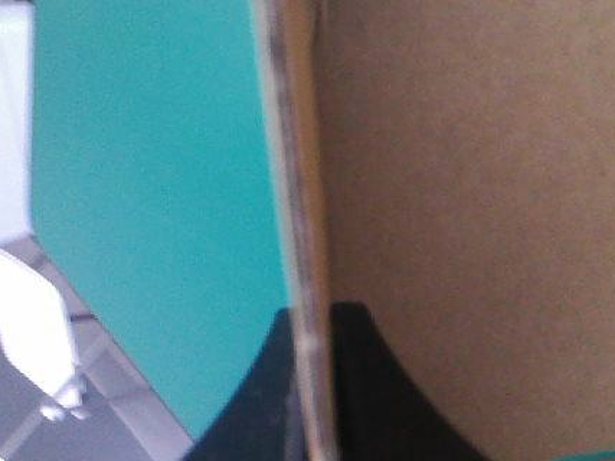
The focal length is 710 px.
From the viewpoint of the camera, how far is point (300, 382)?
3.67 inches

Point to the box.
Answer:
(552, 150)

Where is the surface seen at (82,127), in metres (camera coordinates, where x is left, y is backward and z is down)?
(0.161, -0.508, -0.074)

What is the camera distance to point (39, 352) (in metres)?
1.641

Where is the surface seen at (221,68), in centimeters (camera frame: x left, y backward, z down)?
(4.7, -38.2, -8.8)

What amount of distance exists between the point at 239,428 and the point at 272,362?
0.016 meters

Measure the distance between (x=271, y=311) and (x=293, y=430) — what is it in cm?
34.4

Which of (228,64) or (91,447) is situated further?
(91,447)

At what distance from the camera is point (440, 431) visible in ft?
0.266

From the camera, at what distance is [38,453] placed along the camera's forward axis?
1760 millimetres

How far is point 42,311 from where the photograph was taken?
155.0 centimetres

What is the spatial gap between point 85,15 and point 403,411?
43.3 cm

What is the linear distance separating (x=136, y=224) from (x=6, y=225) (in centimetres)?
92.2

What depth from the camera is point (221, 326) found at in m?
0.468

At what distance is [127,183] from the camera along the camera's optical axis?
49.2 centimetres

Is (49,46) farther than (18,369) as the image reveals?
No

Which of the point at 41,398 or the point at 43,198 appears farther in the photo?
the point at 41,398

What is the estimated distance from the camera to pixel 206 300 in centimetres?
47.1
